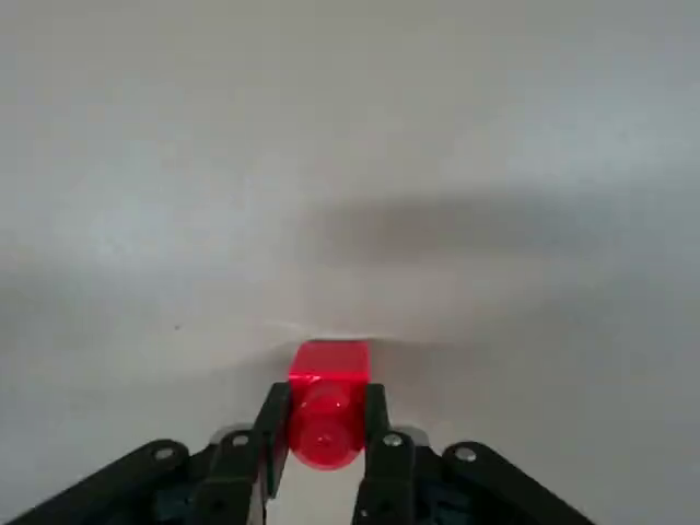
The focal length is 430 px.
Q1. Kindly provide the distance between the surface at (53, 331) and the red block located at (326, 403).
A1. 143 millimetres.

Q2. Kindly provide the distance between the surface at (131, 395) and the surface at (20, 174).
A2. 112 millimetres.

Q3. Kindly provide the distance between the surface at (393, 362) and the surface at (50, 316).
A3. 161 millimetres.

